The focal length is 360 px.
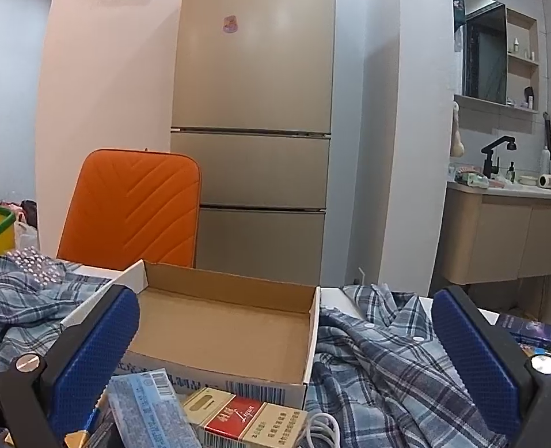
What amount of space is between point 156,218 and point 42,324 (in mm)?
390

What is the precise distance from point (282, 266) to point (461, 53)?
4.494ft

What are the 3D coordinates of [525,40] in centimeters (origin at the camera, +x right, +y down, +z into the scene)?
(146.0, -101.8, 146.1)

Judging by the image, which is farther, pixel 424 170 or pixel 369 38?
pixel 369 38

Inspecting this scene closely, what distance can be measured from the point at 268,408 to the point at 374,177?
1.271 meters

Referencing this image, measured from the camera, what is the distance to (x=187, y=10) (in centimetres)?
98.0

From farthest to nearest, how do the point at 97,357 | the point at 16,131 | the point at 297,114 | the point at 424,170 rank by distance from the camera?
the point at 16,131 → the point at 424,170 → the point at 297,114 → the point at 97,357

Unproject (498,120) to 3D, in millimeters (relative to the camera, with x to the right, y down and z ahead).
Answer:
(1218, -536, 1592)

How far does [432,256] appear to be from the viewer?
130.2cm

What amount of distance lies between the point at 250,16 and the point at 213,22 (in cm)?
12.4

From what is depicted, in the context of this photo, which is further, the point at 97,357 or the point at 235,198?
the point at 235,198

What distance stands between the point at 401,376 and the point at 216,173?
93.8cm

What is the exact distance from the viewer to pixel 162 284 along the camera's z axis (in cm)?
46.2

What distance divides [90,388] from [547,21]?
2523 mm

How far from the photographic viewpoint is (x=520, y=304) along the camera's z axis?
1.822 metres

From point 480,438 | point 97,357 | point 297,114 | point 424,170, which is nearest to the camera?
point 97,357

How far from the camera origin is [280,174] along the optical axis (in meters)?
1.128

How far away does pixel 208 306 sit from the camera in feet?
1.439

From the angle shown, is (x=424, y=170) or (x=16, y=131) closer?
(x=424, y=170)

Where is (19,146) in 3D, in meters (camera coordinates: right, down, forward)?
(-2.444, -0.652, 2.656)

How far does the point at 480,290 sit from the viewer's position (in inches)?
70.76

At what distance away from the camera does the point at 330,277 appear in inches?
70.70

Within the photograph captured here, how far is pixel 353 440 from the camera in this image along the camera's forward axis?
0.242 meters
